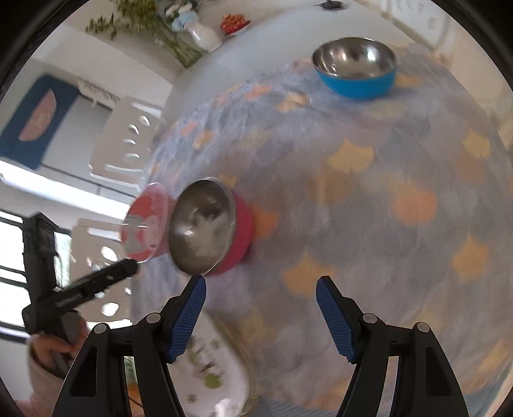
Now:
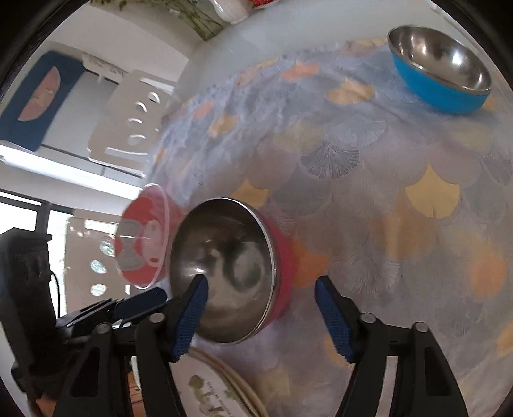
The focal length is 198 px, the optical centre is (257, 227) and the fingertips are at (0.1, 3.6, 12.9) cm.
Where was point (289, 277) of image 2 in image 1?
[251, 230]
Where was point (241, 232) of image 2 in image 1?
[216, 202]
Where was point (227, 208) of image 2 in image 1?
[207, 187]
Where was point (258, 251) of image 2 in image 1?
[228, 214]
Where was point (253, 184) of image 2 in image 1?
[226, 175]
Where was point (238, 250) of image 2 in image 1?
[215, 215]
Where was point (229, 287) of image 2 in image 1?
[210, 241]
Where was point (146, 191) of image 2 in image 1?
[146, 191]
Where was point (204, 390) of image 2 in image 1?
[195, 349]
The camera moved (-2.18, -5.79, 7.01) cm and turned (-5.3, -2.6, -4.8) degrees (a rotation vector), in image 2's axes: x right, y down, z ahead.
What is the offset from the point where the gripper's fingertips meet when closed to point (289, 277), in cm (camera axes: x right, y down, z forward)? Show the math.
In image 1: (251, 230)
Lens distortion: small
Corrected for the turn = (251, 230) rotated by (5.3, 2.6, 4.8) degrees = (261, 212)
Shift in y = 212 - 277 = -65 px
Pixels from centre = 212 - 227 = -15 px
Depth = (focal length * move down - pixels from centre * move ahead) / shift = (198 * (-5.79) - (-15) * 7.01) / (-65) = (-1146.42 - (-105.15)) / (-65) = -1041.27 / (-65) = 16.0 cm
Right of the camera: about 2.6 cm
Down from the camera: about 4.2 cm
From the fingertips = (right, down, depth) - fingertips = (2.6, 4.2, 16.0) - (0.1, 3.6, 12.9) = (2.5, 0.6, 3.1) cm
Between the fingers? no
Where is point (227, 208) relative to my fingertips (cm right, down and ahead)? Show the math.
In image 1: (207, 187)
Lens distortion: small
Corrected for the turn = (207, 187) rotated by (5.3, 2.6, 4.8) degrees = (220, 164)
Shift in y = 164 - 208 = -44 px
Pixels from centre = 164 - 227 = -63 px
Depth = (focal length * move down - pixels from centre * move ahead) / shift = (198 * (-5.79) - (-63) * 7.01) / (-44) = (-1146.42 - (-441.63)) / (-44) = -704.79 / (-44) = 16.0 cm
Right of the camera = (x - centre x) * depth / focal length = (227 - 257) * 16.0 / 198 = -2.4 cm
Down from the camera = (y - centre y) * depth / focal length = (208 - 227) * 16.0 / 198 = -1.5 cm
From the fingertips = (right, down, depth) - fingertips = (-2.4, -1.5, 16.0) - (0.1, 3.6, 12.9) = (-2.5, -5.1, 3.1) cm
Between the fingers? no
